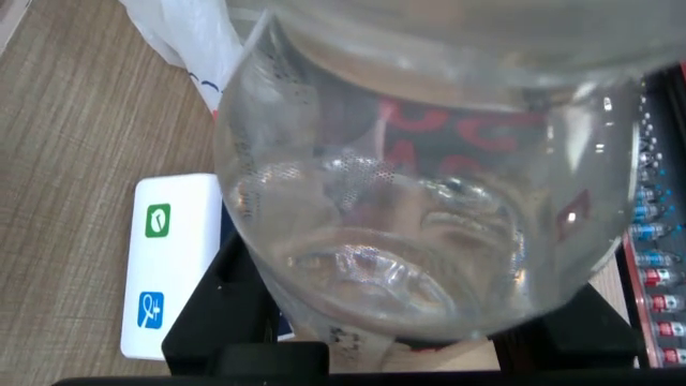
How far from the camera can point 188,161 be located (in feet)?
0.792

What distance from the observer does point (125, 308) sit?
181 mm

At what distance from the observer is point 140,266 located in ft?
0.594

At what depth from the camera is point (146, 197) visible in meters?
0.188

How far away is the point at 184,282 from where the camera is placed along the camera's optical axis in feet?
0.578

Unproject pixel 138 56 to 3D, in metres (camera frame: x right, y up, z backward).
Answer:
(-0.128, 0.086, -0.217)

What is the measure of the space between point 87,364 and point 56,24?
183mm

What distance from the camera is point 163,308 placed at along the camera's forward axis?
0.574ft

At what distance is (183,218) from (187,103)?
0.102m

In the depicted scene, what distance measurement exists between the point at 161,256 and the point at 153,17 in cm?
12.9

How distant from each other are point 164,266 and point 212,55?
4.64 inches

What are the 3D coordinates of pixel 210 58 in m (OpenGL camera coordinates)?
(-0.073, 0.075, -0.194)

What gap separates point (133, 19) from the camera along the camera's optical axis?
0.202 m

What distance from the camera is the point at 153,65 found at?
0.225 metres

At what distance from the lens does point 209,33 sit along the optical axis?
0.188 metres

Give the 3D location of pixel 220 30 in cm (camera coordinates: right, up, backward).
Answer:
(-6.7, 9.0, -19.2)
